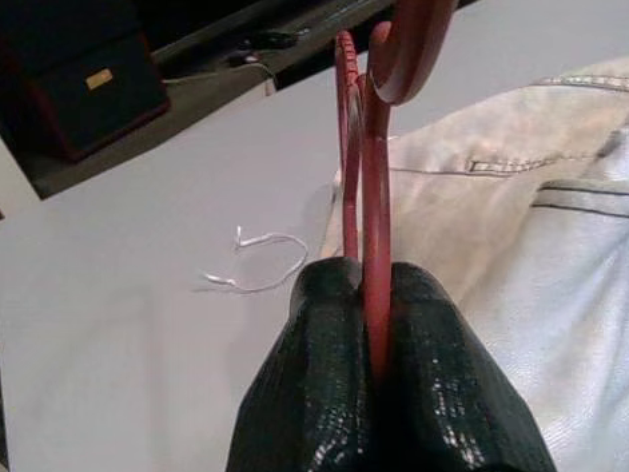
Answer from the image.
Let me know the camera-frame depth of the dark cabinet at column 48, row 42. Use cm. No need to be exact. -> About 86 centimetres
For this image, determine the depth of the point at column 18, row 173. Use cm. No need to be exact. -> About 85 centimetres
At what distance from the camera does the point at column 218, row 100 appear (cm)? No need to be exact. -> About 106 centimetres
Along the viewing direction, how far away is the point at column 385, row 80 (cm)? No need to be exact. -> About 7 centimetres
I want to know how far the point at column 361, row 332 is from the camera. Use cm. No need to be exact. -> About 7 centimetres
